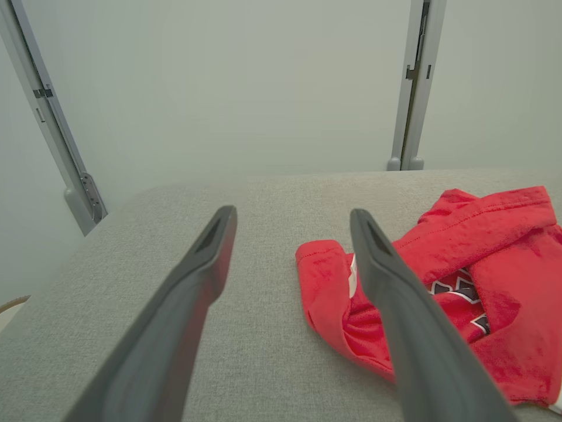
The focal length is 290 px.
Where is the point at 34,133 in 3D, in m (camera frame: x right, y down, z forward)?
(-0.591, -0.186, 0.669)

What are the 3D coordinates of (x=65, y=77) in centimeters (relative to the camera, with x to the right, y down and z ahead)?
(-58.6, -36.4, 75.2)

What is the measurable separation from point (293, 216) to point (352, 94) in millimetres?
535

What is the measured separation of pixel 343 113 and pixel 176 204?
21.83 inches

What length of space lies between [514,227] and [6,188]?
874 millimetres

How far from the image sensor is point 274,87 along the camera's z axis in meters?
0.764

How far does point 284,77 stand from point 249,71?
9.2 cm

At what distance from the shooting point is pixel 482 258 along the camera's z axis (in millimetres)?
253

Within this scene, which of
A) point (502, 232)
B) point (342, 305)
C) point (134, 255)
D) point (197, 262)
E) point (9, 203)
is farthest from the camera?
point (9, 203)

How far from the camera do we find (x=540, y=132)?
0.800 m

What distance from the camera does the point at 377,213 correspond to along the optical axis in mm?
382

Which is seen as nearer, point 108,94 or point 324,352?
point 324,352

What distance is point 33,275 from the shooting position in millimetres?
658

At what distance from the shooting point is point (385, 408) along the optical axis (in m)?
0.202

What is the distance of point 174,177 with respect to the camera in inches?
35.60

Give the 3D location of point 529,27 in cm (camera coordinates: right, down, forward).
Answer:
(62.4, -45.9, 66.3)

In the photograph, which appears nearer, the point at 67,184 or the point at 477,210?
the point at 477,210

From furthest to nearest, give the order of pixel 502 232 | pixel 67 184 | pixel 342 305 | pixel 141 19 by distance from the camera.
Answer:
pixel 67 184
pixel 141 19
pixel 502 232
pixel 342 305

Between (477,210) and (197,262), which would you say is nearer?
(197,262)

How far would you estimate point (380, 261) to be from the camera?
0.268ft

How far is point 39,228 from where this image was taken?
0.679 m

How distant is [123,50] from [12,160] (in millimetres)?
372

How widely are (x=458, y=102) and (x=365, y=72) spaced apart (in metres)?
0.278
